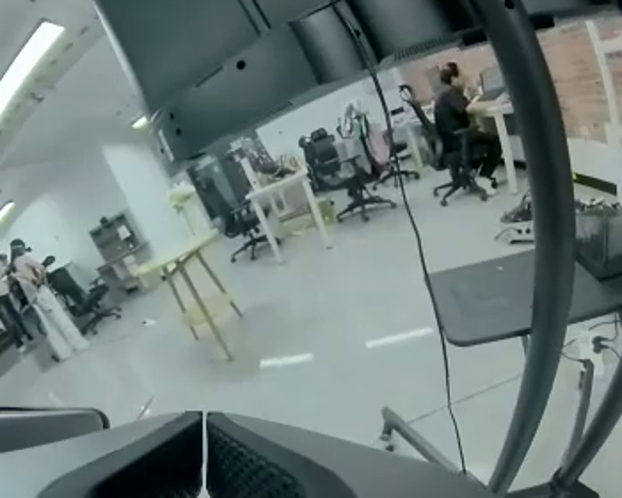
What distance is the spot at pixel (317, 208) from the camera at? 2.61 meters.
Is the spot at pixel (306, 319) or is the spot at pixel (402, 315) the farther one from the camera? The spot at pixel (306, 319).
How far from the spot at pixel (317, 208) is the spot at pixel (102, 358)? 2.56 meters.
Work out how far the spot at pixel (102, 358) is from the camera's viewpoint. 1.91 meters.
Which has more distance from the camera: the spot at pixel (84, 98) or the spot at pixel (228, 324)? The spot at pixel (84, 98).
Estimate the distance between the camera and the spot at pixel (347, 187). 3.10 meters.
